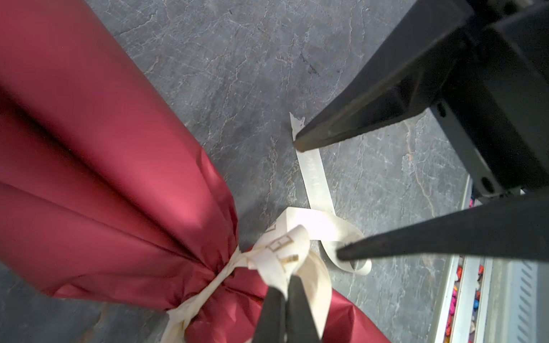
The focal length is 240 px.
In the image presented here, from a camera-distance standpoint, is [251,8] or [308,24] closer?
[251,8]

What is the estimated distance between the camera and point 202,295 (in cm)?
14.7

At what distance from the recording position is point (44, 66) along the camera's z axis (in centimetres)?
11.4

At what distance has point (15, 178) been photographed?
0.11 meters

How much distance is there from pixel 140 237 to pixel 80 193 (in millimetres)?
34

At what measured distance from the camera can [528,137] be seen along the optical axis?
0.08 m

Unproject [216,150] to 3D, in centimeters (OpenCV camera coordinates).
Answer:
(-5.3, -1.9, 22.3)

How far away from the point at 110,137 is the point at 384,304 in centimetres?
25.6

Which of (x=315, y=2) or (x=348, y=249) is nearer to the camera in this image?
(x=348, y=249)

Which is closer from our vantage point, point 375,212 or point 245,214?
point 245,214

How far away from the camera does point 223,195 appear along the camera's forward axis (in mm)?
163

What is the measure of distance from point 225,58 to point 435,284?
0.32 metres

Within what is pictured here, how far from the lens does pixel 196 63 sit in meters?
0.24

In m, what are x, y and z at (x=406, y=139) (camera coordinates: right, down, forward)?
(0.169, -0.039, 0.304)

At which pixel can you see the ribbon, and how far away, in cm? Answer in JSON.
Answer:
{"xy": [278, 252], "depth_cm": 9.1}

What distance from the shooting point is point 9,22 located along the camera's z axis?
0.11m

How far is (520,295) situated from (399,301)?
183 millimetres

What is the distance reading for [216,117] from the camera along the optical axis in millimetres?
232
